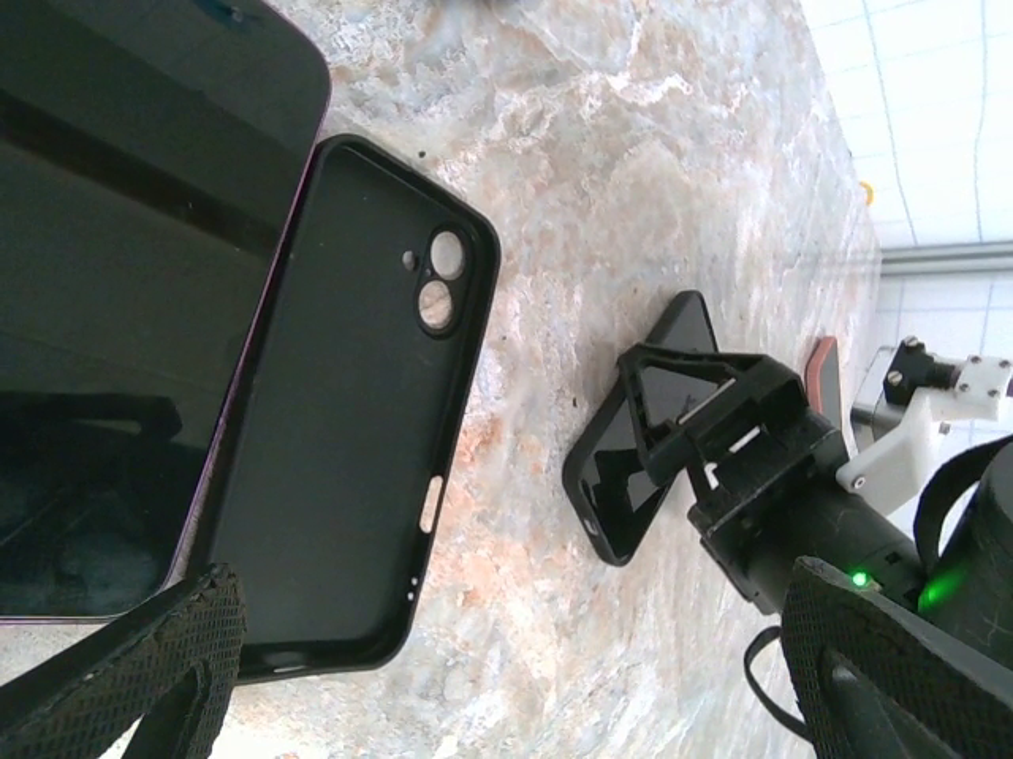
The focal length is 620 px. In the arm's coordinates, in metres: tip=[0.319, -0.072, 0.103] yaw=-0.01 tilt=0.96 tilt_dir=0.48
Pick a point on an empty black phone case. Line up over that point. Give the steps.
Empty black phone case: at (356, 411)
Where the gripper would land: (225, 500)
Gap right in the image ~ 0.041 m
Gap up in the image ~ 0.017 m
Image right, in the arm's axes = (cos(yaw), sin(yaw)) = (cos(-0.01), sin(-0.01)) = (1.000, -0.010)
Image up, in the arm's axes = (-sin(yaw), cos(yaw)) = (0.010, 1.000)
Move = gap right * image right + gap up * image up = 0.041 * (1.000, -0.010) + 0.017 * (0.010, 1.000) = (0.041, 0.017) m
New position = tip + move = (0.319, -0.072) + (0.041, 0.017) = (0.360, -0.055) m
Length of the move = sqrt(0.041**2 + 0.017**2) = 0.044 m
Lined up before the move (within 0.02 m)? 0.044 >= 0.02, so no
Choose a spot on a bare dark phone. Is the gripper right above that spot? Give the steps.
Bare dark phone: at (611, 483)
Where the gripper would land: (225, 500)
Gap right in the image ~ 0.180 m
Gap up in the image ~ -0.031 m, after correcting for the viewing angle (in raw pixels, the point is above the landing spot)
Image right, in the arm's axes = (cos(yaw), sin(yaw)) = (cos(-0.01), sin(-0.01)) = (1.000, -0.010)
Image up, in the arm's axes = (-sin(yaw), cos(yaw)) = (0.010, 1.000)
Move = gap right * image right + gap up * image up = 0.180 * (1.000, -0.010) + (-0.031) * (0.010, 1.000) = (0.180, -0.033) m
New position = tip + move = (0.319, -0.072) + (0.180, -0.033) = (0.499, -0.105) m
Length of the move = sqrt(0.180**2 + (-0.033)**2) = 0.183 m
Lined up (within 0.02 m)? 0.183 >= 0.02, so no
